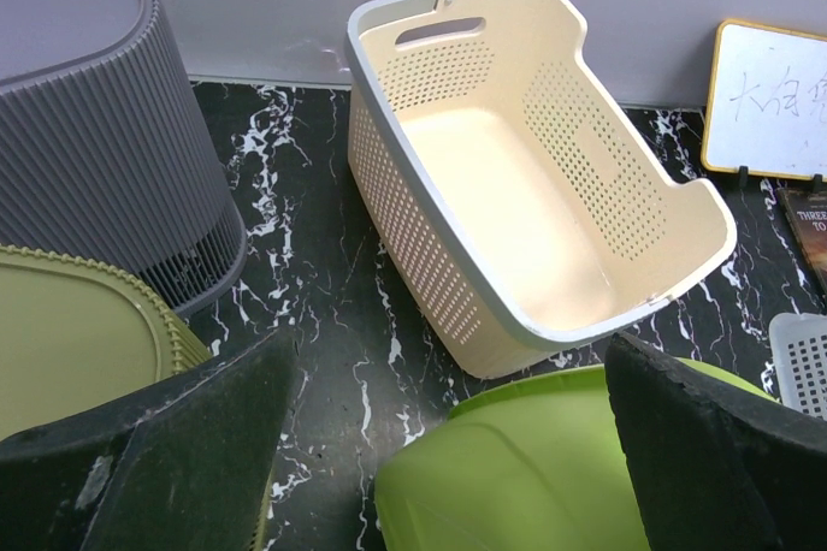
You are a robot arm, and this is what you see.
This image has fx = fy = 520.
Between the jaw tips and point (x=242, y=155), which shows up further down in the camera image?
the jaw tips
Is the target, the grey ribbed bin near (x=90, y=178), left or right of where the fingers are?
left
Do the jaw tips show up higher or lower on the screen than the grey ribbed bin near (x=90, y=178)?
lower
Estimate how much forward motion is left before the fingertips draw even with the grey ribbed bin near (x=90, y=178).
16.4cm
